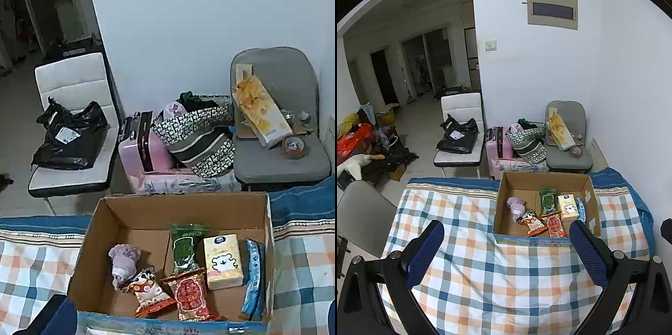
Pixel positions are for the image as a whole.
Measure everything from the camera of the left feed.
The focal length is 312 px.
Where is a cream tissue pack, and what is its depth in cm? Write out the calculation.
Pixel: (223, 263)
Endpoints: (219, 235), (226, 287)
Size in the image = √((226 − 219)² + (287 − 235)²) = 52 px
Actual size ≈ 9.6 cm
Depth = focal length × actual size / size in the image = 312 × 9.6 / 52 = 57.6 cm
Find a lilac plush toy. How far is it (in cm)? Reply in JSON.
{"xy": [122, 263], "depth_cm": 56.5}
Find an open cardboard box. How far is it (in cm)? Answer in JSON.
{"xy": [98, 240], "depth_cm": 57.9}
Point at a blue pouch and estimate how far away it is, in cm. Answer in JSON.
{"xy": [254, 280], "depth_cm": 53.8}
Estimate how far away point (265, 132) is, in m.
1.212
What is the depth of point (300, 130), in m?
1.262
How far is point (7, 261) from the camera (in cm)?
63.6
